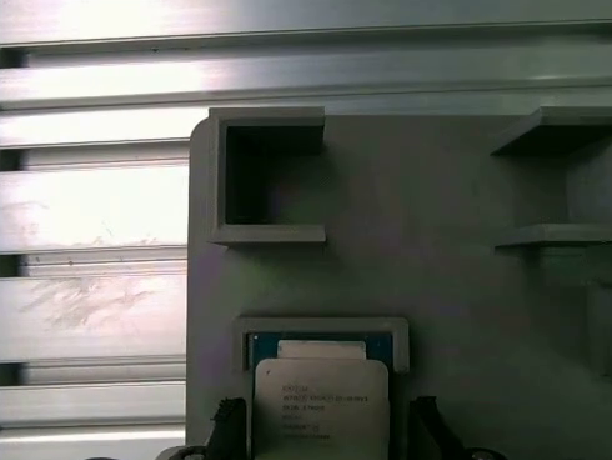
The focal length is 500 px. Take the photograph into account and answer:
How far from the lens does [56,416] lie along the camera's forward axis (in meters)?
0.18

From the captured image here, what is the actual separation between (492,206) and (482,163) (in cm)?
1.6

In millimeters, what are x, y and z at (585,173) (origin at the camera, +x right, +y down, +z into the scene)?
(92, -19, 164)

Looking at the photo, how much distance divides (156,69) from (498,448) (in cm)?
18.5

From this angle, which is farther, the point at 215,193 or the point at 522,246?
the point at 522,246

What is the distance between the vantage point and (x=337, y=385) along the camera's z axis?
0.16 meters

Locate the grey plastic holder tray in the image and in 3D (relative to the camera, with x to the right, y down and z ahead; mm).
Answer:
[449,286], at (50, 20, 175)

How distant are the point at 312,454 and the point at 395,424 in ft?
0.09

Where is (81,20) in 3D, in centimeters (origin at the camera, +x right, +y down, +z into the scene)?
(-8.7, -8.1, 18.7)

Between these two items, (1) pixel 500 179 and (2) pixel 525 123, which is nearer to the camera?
(2) pixel 525 123

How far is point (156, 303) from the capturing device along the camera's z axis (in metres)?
0.18

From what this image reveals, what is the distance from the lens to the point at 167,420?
0.586ft

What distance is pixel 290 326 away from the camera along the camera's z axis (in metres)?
0.16

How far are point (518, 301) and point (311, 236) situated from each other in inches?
3.34

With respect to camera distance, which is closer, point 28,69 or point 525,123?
point 525,123

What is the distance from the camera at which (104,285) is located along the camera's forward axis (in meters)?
0.18

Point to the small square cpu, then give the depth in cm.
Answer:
[322, 415], 15.6 cm

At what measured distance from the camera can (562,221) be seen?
0.17 meters

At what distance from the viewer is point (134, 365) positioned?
0.18 m
